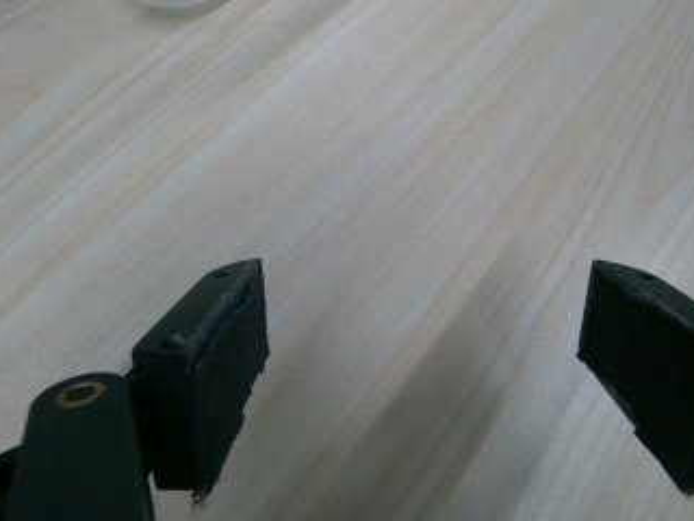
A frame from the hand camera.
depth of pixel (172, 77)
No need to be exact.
~154 mm
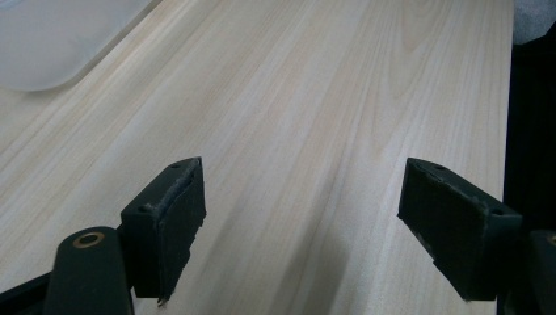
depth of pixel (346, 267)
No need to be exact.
~125 mm
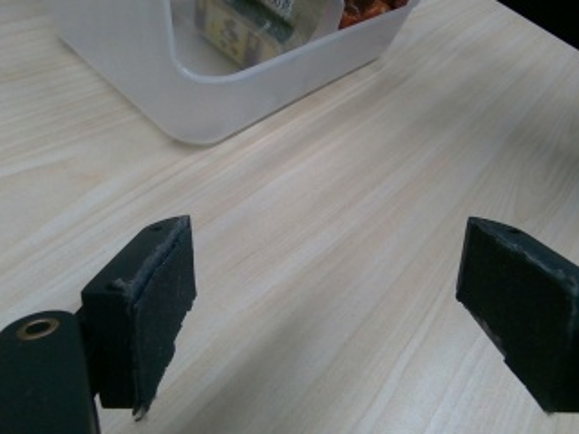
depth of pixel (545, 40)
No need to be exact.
~444 mm
